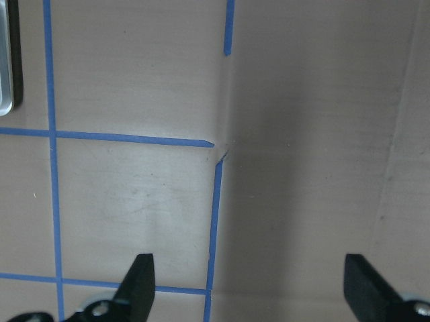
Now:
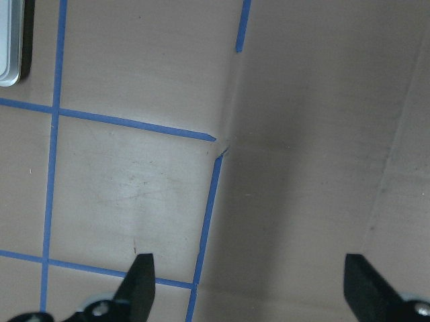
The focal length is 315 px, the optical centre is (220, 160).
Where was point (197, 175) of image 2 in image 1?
[199, 182]
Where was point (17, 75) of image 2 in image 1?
[10, 103]
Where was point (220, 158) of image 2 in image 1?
[220, 163]
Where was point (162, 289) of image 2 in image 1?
[176, 297]
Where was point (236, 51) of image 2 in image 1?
[225, 55]
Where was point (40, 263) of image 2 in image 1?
[55, 284]
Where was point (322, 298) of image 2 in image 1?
[339, 292]
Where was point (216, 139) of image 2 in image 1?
[214, 145]
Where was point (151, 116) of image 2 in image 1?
[147, 128]
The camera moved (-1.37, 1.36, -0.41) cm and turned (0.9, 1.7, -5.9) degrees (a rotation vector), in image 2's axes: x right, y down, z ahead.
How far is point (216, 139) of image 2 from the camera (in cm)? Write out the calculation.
Same point in image 1: (214, 145)
Lens distortion: small
Corrected for the turn = (214, 145) rotated by (-0.9, -1.7, 5.9) degrees = (206, 149)
Parallax in x = 206 − 216 = -10 px
Pixels from centre = 206 − 220 = -14 px
Depth = (focal length × move right − pixels from centre × move ahead) ÷ parallax = (315 × (-1.37) − (-14) × (-0.41)) ÷ (-10) = (-431.55 − 5.74) ÷ (-10) = -437.29 ÷ (-10) = 43.7 cm
